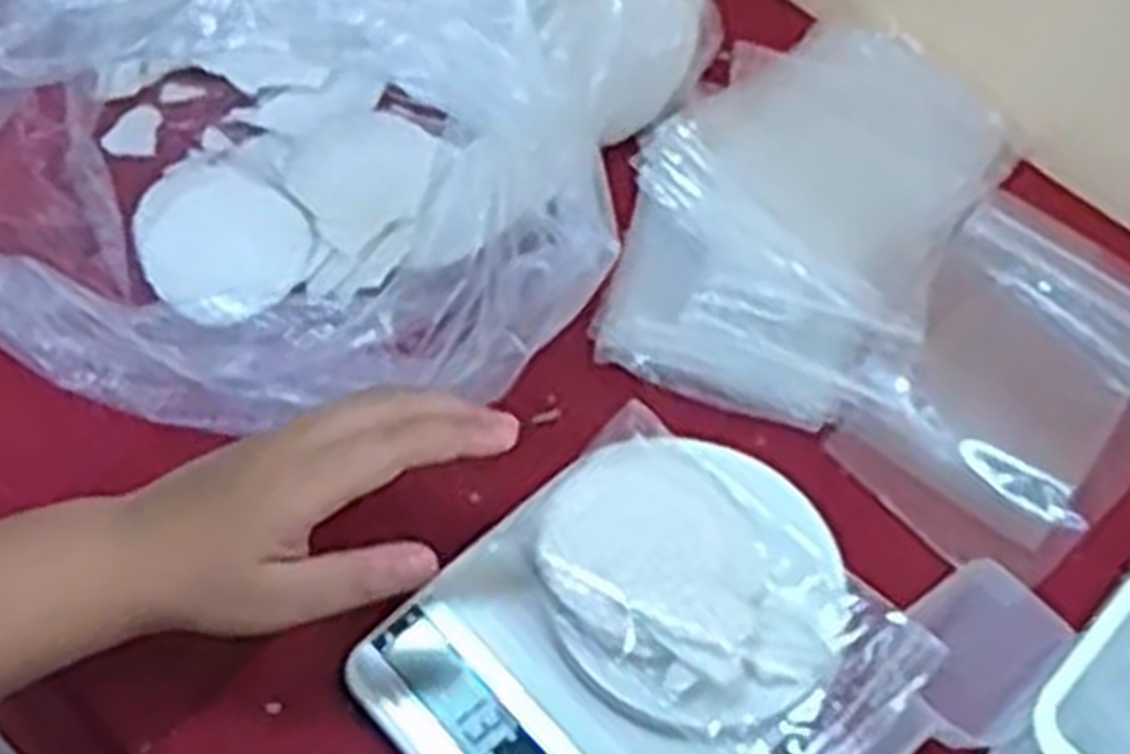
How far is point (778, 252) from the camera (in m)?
0.629
